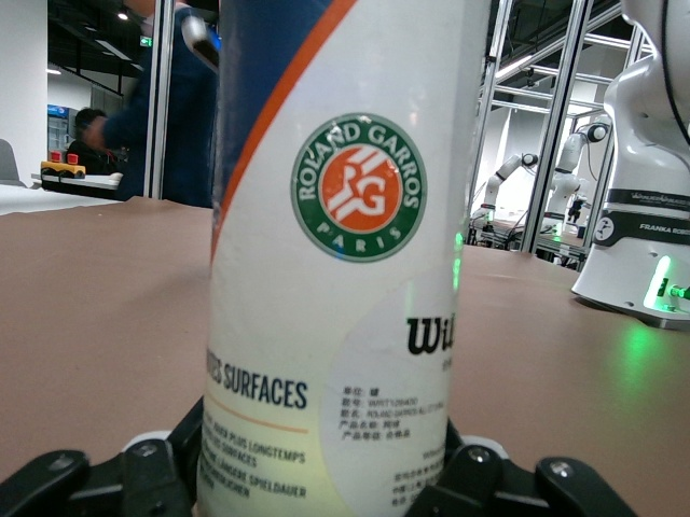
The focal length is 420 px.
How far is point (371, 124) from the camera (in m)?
0.08
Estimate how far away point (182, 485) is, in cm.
9.0
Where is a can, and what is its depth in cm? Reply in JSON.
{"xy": [348, 96], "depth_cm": 8.3}
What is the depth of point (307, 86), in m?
0.08
